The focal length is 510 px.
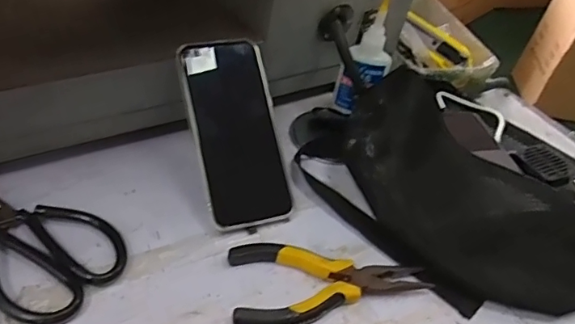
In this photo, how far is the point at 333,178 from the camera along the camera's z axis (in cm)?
49.7

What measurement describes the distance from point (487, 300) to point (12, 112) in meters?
0.423

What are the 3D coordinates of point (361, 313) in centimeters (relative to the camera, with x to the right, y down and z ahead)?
(5.5, 11.6, 39.6)

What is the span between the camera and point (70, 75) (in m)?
0.445

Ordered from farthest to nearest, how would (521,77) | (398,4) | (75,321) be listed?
(521,77)
(398,4)
(75,321)

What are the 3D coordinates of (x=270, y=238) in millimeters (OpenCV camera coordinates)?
(-15, 65, 434)

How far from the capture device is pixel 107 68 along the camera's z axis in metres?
0.458

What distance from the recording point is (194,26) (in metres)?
0.507

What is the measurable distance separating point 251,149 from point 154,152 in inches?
4.36

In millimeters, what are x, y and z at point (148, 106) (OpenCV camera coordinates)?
(-133, -54, 479)

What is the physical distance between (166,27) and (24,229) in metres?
0.239

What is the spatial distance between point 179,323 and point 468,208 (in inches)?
10.06

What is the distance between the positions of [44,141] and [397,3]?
1.253 feet

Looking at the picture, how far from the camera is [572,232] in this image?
436mm

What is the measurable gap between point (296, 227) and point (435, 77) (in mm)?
266

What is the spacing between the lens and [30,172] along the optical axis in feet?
1.437

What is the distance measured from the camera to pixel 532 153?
498 mm

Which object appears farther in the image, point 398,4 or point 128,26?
point 398,4

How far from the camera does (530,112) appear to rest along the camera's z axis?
63.0cm

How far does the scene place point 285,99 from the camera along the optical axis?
23.86 inches

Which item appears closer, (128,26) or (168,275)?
(168,275)

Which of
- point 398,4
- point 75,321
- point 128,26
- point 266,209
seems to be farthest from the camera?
point 398,4

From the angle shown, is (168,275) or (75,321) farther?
(168,275)
